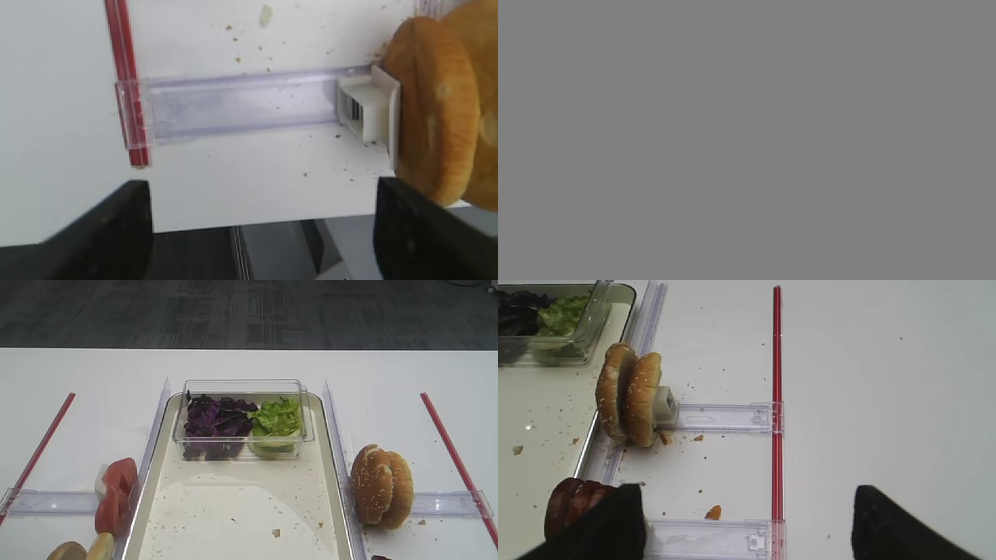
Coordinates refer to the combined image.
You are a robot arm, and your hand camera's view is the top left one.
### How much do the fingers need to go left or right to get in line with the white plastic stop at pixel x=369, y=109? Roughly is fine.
5 centimeters right.

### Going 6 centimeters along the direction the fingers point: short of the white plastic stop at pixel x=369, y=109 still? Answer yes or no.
Yes.

